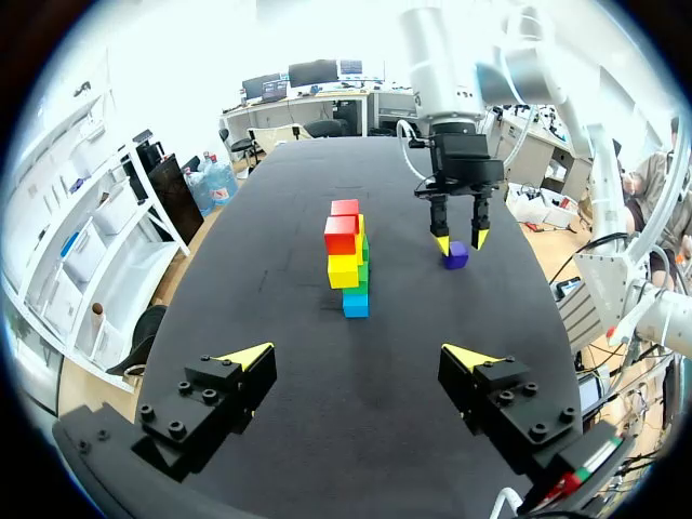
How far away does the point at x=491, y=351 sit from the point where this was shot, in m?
0.246 metres
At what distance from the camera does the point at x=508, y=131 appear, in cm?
143.2 centimetres
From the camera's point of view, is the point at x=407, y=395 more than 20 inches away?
nope
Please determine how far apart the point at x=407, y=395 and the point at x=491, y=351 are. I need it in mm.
126 millimetres
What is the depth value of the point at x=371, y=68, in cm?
194.9 centimetres
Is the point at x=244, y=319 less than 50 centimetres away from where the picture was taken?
yep
